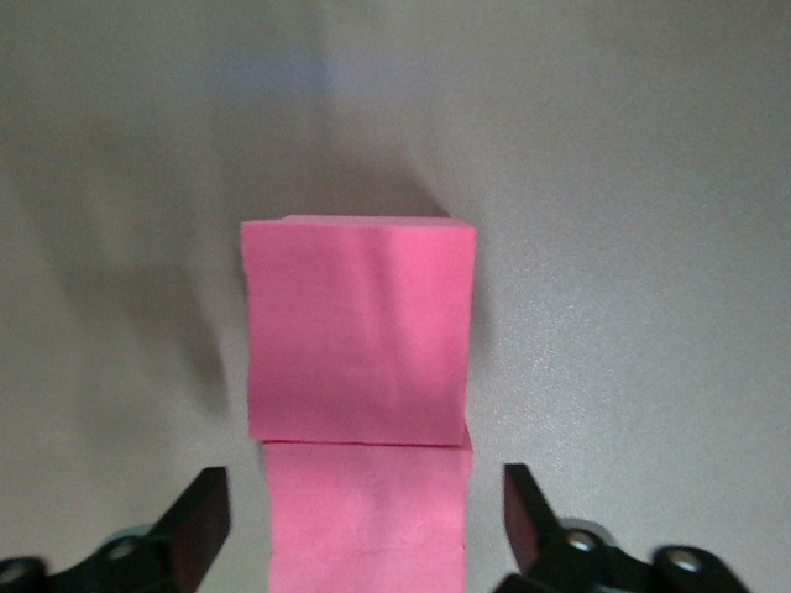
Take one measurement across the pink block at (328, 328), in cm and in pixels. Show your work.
Physical size ≈ 5.7 cm
Endpoints: (250, 327), (468, 332)
Size in the image = √((468 - 250)² + (332 - 327)²) = 218 px
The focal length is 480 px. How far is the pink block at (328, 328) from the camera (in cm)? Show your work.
Distance = focal length · physical size / size in the image = 480 · 5.7 / 218 = 12.6 cm
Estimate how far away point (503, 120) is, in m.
0.17
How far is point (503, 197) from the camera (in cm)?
17.4
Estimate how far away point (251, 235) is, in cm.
12.0
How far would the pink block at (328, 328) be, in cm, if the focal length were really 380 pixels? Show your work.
Distance = focal length · physical size / size in the image = 380 · 5.7 / 218 = 9.9 cm
